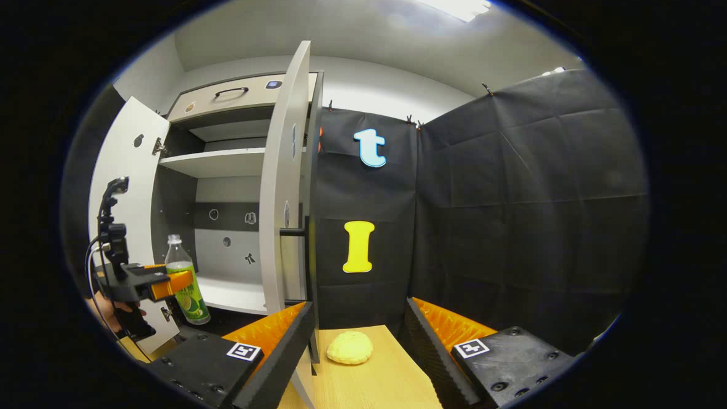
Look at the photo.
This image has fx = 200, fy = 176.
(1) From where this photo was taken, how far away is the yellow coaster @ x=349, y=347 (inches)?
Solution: About 20.7in.
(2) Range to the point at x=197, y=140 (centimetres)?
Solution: The depth is 54.7cm.
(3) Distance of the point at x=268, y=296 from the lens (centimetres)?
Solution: I'd estimate 16.6cm.
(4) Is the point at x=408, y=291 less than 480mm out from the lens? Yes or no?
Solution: No
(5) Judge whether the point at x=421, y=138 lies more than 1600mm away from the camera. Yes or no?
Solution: No
